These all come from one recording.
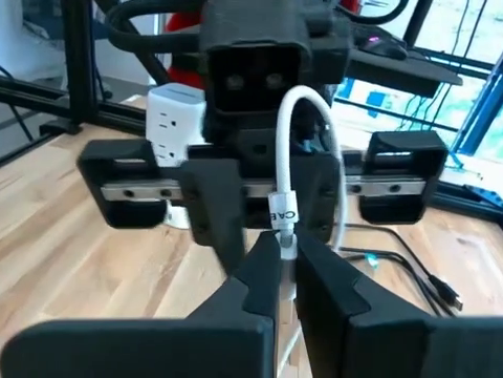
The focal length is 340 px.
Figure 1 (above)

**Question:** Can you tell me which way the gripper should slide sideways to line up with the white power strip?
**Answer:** left

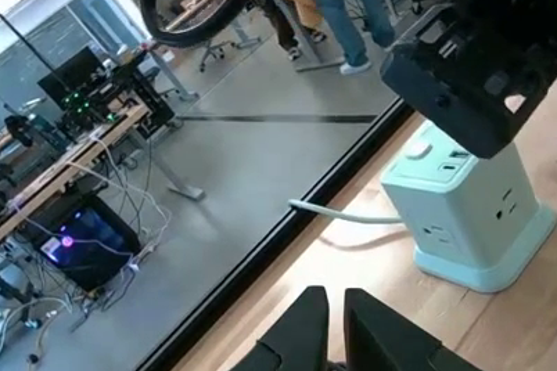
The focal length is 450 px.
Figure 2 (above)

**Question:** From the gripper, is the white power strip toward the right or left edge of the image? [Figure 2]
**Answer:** right

